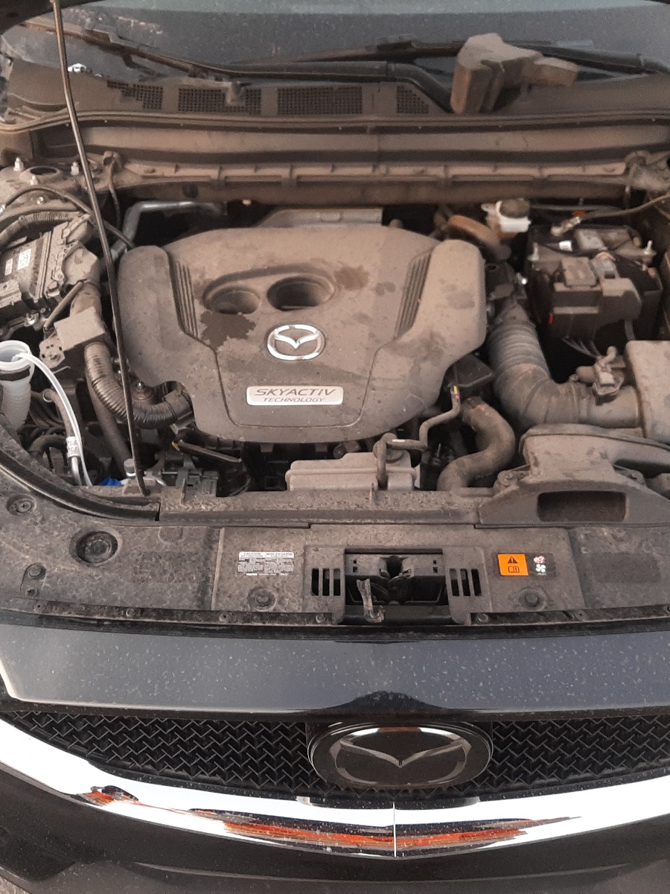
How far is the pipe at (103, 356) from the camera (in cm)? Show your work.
Opposite edges: (80, 296), (186, 416)
Actual size ≈ 25.2 cm
Size in the image = √((186 − 80)² + (416 − 296)²) = 160 px
Focal length ≈ 890 px
Depth = focal length × actual size ÷ size in the image = 890 × 25.2 ÷ 160 = 140.2 cm
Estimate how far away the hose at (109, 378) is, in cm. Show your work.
Opposite edges: (74, 302), (176, 422)
Actual size ≈ 24.8 cm
Size in the image = √((176 − 74)² + (422 − 302)²) = 157 px
Depth = focal length × actual size ÷ size in the image = 890 × 24.8 ÷ 157 = 140.6 cm
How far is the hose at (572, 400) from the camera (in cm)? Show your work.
Opposite edges: (495, 321), (639, 426)
Actual size ≈ 27.2 cm
Size in the image = √((639 − 495)² + (426 − 321)²) = 178 px
Depth = focal length × actual size ÷ size in the image = 890 × 27.2 ÷ 178 = 136.0 cm
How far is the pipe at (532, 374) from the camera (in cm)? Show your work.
Opposite edges: (495, 321), (639, 426)
Actual size ≈ 27.2 cm
Size in the image = √((639 − 495)² + (426 − 321)²) = 178 px
Depth = focal length × actual size ÷ size in the image = 890 × 27.2 ÷ 178 = 136.0 cm
